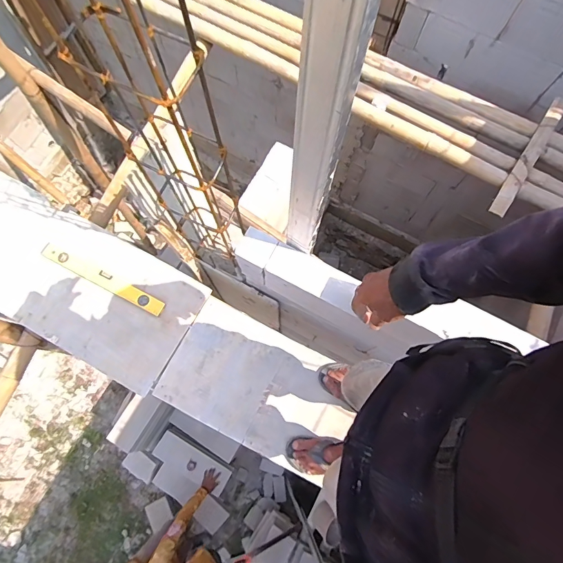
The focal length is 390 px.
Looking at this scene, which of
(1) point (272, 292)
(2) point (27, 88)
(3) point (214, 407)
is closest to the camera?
(3) point (214, 407)

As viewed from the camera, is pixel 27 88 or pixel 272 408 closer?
pixel 272 408

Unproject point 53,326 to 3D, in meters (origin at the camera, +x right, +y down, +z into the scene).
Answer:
(-0.769, 0.152, 1.303)

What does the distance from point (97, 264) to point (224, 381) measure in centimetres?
60.5

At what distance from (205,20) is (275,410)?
5.630 ft

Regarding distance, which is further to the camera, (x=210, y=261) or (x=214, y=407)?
(x=210, y=261)

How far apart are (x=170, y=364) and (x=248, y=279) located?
384 mm

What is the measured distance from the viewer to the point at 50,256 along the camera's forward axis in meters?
1.342

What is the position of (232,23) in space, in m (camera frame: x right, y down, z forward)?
(-0.228, -1.193, 1.784)

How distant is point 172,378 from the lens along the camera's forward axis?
1264 millimetres

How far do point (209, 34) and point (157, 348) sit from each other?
1462 millimetres

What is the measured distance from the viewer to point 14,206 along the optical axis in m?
1.416

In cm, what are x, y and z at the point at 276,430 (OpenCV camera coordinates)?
(-1.6, 47.1, 122.5)

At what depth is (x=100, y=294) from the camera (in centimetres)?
133.6

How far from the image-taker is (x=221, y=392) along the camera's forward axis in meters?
1.258

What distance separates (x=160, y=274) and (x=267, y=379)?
521 mm

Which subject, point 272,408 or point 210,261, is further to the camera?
point 210,261

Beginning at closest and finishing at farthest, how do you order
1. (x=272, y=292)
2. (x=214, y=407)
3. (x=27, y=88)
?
(x=214, y=407) → (x=272, y=292) → (x=27, y=88)

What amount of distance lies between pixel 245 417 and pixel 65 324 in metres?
0.682

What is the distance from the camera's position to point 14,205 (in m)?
1.419

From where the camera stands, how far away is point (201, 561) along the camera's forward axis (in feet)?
7.571

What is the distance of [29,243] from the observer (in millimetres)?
1380

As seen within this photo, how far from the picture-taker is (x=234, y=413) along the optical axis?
4.064 feet
